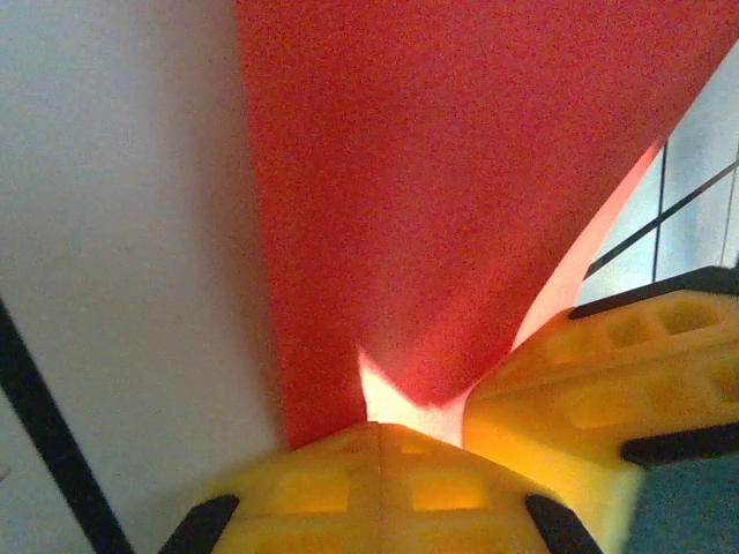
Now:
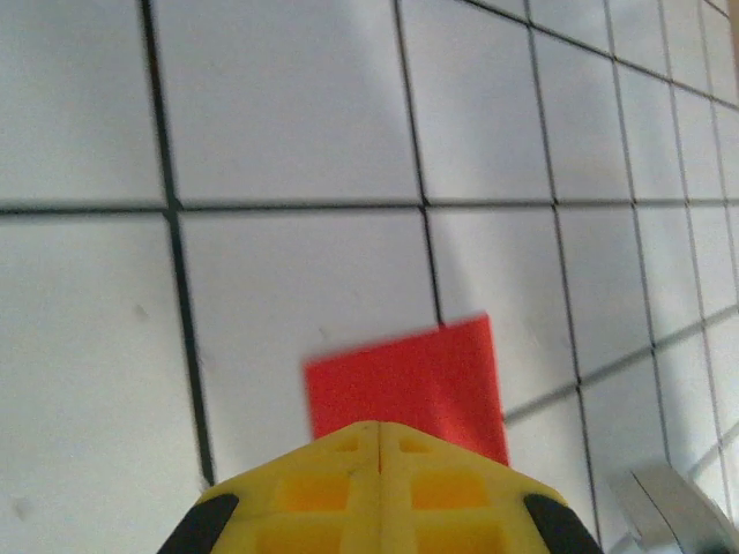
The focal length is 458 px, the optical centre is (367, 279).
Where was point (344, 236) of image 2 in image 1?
out of view
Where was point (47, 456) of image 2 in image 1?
out of view
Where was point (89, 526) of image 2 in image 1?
out of view
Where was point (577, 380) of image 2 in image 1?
out of view
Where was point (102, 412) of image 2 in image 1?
out of view
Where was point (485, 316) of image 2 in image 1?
out of view
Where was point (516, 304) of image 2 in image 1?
out of view
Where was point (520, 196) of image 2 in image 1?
out of view
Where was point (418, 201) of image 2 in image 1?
out of view
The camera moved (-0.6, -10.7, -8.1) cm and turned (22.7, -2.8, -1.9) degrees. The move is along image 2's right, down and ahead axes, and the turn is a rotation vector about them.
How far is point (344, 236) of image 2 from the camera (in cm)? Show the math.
Match in image 1: out of view, so can't triangulate
Estimated depth ≈ 16.4 cm
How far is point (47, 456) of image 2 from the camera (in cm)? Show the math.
Match in image 1: out of view, so can't triangulate
Estimated depth ≈ 10.8 cm
